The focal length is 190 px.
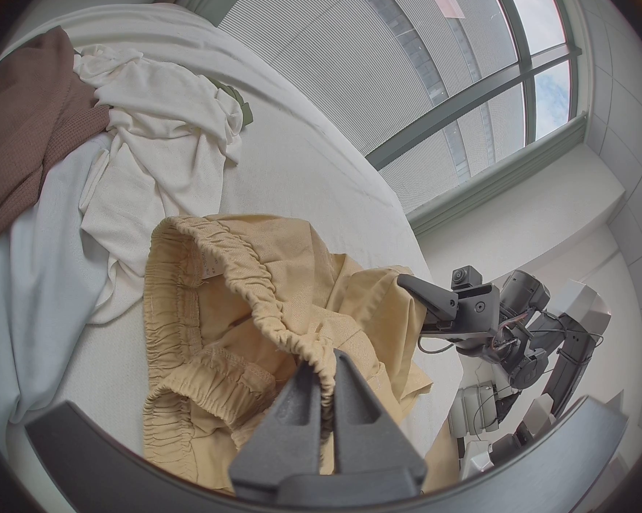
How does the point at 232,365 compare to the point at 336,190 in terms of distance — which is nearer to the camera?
the point at 232,365

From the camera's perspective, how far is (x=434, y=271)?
71.08 inches

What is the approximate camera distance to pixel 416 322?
6.15 inches

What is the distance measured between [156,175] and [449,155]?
1843 mm

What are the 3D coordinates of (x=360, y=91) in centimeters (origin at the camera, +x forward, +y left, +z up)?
(93.1, -24.7, 103.9)

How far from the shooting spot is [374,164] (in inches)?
52.34

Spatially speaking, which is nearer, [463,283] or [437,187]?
[463,283]

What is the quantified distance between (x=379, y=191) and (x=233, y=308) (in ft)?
3.00

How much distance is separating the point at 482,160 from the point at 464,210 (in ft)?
1.76

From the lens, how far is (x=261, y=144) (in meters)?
0.28

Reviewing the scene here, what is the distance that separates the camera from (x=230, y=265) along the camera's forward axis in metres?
0.08

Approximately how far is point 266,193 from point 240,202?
0.171 ft

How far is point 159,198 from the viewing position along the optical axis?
110 mm

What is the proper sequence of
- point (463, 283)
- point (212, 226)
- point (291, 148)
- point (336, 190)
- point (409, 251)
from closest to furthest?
point (212, 226) → point (463, 283) → point (291, 148) → point (336, 190) → point (409, 251)

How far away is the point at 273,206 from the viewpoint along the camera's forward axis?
0.24 metres

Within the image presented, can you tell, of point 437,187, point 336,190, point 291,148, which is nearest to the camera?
point 291,148

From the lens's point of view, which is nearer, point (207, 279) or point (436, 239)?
point (207, 279)

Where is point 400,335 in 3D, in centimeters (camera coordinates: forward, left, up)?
(14.5, -6.7, -6.8)

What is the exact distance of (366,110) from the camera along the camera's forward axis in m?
1.05

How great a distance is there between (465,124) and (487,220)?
101.5 centimetres

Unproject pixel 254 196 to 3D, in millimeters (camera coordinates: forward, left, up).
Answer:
(224, 83, 75)

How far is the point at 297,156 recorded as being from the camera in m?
0.36

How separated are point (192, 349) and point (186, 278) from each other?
0.05 metres
